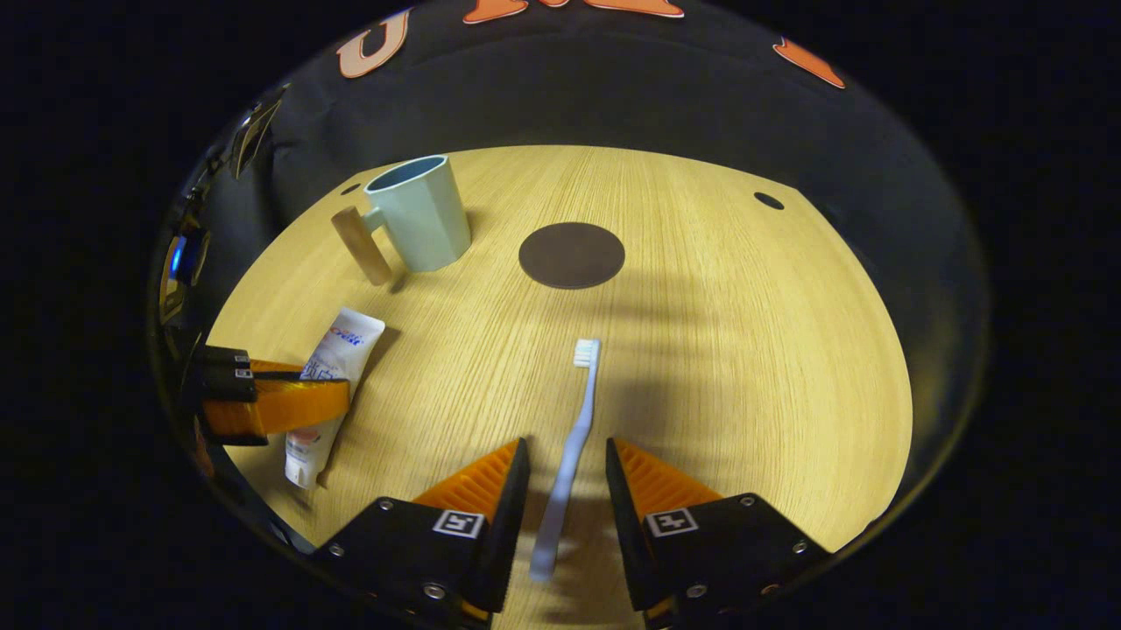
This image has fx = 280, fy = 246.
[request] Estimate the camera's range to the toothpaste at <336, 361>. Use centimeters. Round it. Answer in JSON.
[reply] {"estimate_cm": 14}
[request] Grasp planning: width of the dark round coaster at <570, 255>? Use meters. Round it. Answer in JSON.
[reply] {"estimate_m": 0.09}
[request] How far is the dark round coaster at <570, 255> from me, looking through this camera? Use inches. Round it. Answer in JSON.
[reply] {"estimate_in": 9}
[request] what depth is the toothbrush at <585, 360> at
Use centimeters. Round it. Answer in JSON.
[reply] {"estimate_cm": 17}
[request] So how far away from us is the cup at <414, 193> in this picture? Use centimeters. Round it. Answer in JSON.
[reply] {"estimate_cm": 16}
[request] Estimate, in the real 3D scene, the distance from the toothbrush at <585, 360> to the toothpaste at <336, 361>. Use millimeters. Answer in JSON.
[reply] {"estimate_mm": 170}
